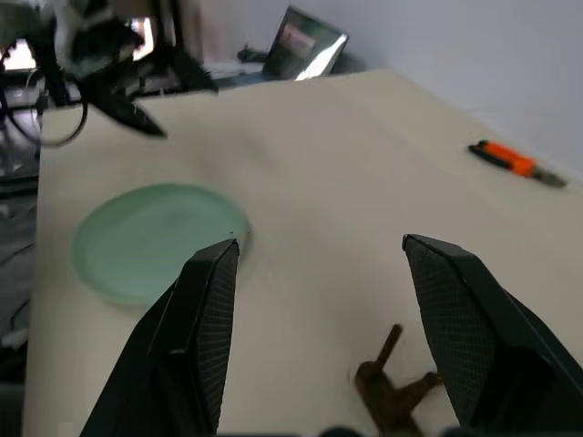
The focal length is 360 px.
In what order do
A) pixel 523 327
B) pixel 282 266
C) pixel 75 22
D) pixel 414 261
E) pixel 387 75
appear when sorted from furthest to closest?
1. pixel 387 75
2. pixel 282 266
3. pixel 75 22
4. pixel 414 261
5. pixel 523 327

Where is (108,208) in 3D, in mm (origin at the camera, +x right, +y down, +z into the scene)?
(-214, -13, 426)

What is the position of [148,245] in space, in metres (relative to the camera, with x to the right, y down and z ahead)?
(-0.158, 0.029, 0.404)

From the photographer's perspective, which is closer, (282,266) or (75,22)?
(75,22)

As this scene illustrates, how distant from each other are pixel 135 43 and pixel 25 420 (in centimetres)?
32.6

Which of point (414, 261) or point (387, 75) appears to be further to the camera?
point (387, 75)

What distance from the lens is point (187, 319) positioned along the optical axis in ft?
0.216

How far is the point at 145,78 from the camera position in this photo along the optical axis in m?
0.339

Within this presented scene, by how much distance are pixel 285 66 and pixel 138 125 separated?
2.567ft

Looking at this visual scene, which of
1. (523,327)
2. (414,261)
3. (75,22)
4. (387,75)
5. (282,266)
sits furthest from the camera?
(387,75)

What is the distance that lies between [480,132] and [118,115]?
0.620 m

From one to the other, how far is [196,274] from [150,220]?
38.2 cm

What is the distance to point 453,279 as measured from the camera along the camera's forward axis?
0.247 feet

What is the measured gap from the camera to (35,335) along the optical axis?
32.4cm

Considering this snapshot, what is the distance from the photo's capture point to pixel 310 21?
3.153 feet

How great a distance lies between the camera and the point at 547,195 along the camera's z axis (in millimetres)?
540

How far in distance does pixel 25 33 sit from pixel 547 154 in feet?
2.403

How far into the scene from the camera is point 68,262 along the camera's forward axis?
38.2 centimetres

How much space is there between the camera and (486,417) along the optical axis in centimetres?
6.8

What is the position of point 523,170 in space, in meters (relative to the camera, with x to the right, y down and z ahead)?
(0.372, -0.078, 0.568)

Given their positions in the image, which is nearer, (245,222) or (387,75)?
(245,222)

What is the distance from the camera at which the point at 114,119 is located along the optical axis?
329 millimetres

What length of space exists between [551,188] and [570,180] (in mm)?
49
